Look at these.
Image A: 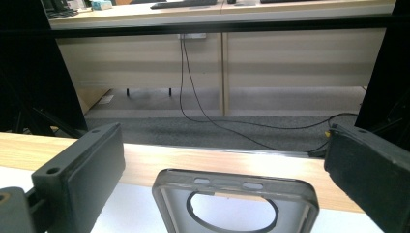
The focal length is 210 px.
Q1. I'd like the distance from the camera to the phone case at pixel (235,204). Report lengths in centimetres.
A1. About 26.8 cm.

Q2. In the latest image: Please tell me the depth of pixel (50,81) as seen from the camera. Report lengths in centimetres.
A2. About 115.3 cm from the camera.

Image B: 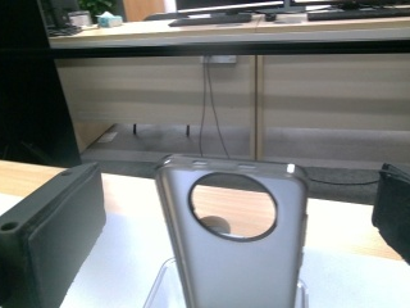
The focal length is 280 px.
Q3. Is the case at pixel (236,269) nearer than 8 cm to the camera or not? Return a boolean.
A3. false

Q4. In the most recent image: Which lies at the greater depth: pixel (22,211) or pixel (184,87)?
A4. Pixel (184,87), I'd say.

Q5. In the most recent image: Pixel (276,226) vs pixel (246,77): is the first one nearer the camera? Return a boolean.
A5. true

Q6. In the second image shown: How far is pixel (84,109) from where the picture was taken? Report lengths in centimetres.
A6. The camera is 168.1 cm from pixel (84,109).

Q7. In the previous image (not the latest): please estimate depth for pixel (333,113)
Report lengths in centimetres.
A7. 155.2 cm, roughly.

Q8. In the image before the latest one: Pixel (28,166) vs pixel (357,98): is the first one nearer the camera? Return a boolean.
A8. true

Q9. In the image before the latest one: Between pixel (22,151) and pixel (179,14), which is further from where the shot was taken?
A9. Pixel (179,14) sits farther back.

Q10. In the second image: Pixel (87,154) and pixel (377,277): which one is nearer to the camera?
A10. Looks like pixel (377,277).

